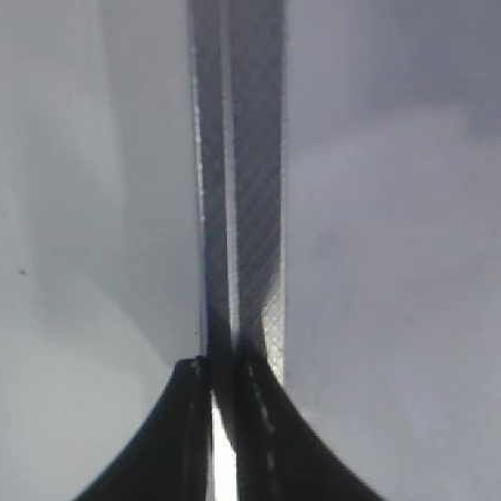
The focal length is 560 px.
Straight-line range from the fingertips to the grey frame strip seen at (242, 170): 5 centimetres.
